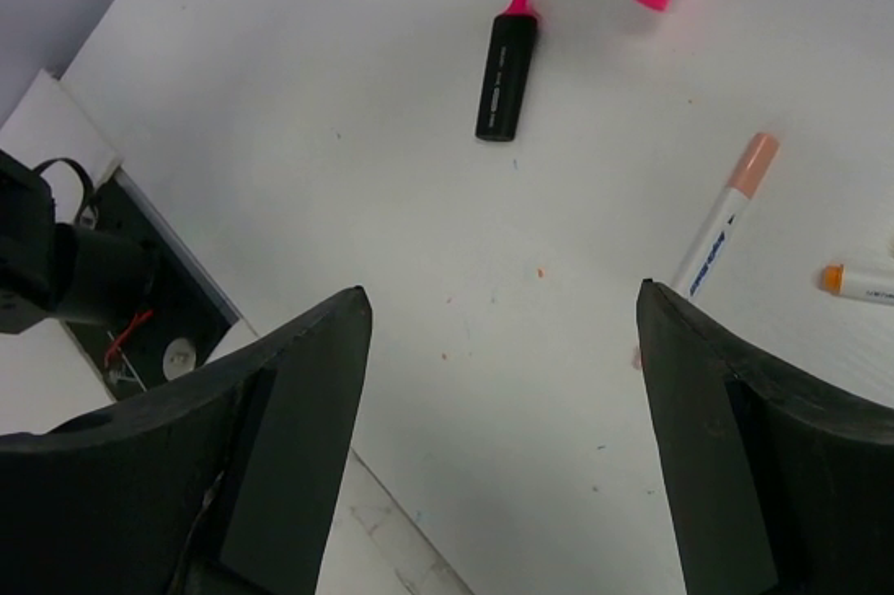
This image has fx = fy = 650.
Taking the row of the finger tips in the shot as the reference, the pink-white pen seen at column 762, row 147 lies above it.
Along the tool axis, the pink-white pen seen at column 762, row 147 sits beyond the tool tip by 13 cm.
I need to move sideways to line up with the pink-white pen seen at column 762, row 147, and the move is 12 cm right.
